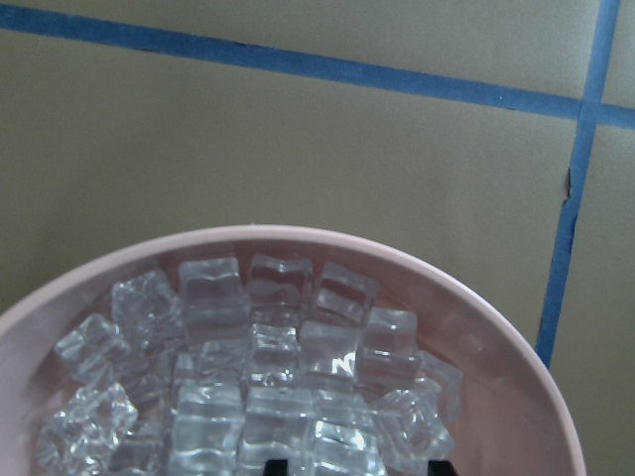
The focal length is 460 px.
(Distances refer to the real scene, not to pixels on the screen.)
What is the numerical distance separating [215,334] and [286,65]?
0.396 feet

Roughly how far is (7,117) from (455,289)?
19.4 centimetres

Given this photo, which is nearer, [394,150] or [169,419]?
[169,419]

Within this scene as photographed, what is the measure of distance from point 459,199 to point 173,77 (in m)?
0.144

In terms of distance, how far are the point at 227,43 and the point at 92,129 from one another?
0.228ft

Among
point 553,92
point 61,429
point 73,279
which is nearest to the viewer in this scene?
point 73,279

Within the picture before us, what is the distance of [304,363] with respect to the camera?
0.172 meters

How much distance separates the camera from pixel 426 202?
22.1 cm

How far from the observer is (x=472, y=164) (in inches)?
8.74

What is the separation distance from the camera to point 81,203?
20.2cm

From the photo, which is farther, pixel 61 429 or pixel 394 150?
pixel 394 150

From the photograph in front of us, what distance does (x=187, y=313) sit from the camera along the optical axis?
164 mm

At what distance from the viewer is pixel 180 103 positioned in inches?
7.94

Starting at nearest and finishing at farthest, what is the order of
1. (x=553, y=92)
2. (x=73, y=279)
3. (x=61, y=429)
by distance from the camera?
1. (x=73, y=279)
2. (x=61, y=429)
3. (x=553, y=92)

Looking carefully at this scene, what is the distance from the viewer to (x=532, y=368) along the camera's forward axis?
134 millimetres

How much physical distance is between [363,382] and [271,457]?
0.043 metres

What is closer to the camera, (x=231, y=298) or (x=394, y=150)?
(x=231, y=298)

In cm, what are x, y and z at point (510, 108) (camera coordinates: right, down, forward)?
(9.2, -6.2, 22.1)

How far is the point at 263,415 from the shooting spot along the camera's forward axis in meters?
0.164

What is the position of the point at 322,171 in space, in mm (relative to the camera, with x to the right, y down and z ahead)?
(2, -30, 213)

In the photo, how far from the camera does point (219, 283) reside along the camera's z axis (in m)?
0.166

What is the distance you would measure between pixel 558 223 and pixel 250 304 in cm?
16.2

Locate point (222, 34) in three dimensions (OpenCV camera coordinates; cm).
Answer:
(-4.2, -8.8, 20.0)
